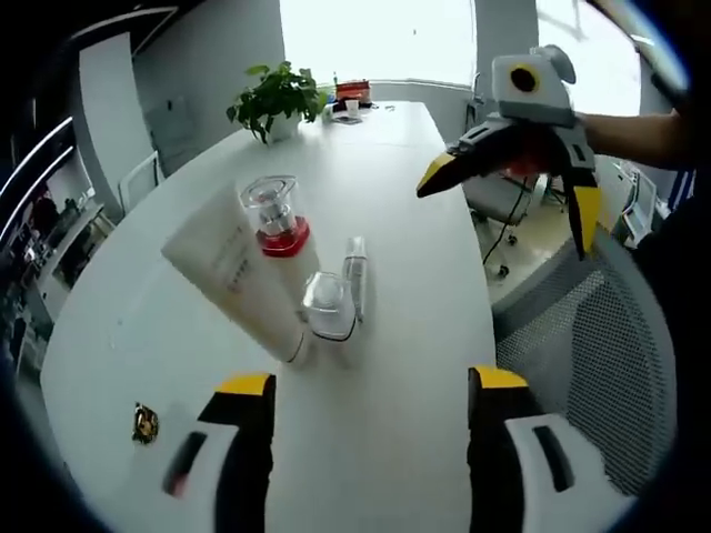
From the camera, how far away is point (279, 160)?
632mm

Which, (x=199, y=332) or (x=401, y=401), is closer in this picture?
(x=401, y=401)

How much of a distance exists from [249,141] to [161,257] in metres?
0.761

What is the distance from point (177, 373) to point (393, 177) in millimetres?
537

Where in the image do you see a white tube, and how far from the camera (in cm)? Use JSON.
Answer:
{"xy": [233, 273], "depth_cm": 11.9}

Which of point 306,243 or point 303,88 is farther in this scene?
point 303,88

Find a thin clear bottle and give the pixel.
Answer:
[354, 267]

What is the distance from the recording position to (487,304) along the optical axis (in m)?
0.258

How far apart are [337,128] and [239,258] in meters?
0.913

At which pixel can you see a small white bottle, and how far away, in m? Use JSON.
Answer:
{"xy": [328, 304], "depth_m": 0.134}

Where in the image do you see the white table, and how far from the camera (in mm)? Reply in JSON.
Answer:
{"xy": [390, 167], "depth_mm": 530}

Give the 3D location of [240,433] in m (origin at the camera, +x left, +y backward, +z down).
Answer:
(0.040, -0.056, 0.057)

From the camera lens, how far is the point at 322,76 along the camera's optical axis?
1713 millimetres

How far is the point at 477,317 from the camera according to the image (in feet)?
0.815

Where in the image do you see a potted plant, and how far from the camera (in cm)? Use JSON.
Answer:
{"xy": [277, 96], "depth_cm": 62.0}

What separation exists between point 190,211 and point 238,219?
0.530 meters

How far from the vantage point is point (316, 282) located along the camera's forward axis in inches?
5.58

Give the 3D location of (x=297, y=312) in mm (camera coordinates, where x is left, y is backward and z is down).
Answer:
(57, -206, 43)

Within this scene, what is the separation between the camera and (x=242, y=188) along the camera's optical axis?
1.719 feet

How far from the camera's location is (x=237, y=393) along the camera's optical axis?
79mm

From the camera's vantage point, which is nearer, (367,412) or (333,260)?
(367,412)

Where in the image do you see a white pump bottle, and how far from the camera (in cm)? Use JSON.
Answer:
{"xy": [273, 213], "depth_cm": 14.9}

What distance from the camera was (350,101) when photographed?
100.6 cm
